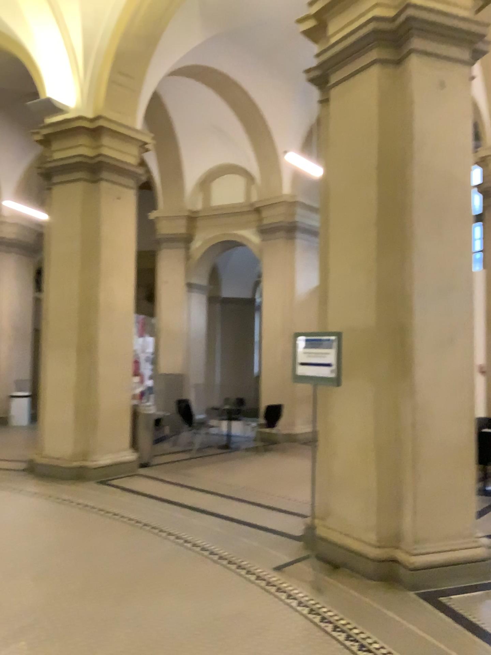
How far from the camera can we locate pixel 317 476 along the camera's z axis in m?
4.73

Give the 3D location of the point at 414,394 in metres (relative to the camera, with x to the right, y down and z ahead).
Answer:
(1.24, 0.51, 4.06)

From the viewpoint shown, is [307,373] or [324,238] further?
[324,238]

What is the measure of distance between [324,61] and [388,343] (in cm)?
248

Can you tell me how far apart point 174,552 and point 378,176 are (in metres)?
3.37

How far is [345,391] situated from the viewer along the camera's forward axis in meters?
4.47

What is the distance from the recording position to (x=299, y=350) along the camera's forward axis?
167 inches

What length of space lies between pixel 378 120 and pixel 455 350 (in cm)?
189

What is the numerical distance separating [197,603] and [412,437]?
6.19ft

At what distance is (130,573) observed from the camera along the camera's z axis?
3988mm

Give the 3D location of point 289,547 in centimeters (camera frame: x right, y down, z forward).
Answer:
(35, 184, 454)

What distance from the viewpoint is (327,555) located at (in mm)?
4344

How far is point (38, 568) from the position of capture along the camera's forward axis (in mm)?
4066

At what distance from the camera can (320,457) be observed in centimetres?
473

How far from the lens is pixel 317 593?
3730 mm

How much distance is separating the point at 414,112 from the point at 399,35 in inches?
25.1

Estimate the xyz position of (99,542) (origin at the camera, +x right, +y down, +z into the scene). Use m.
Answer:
(-1.22, 1.80, 4.55)

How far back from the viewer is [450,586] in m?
3.84

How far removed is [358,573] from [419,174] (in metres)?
3.01
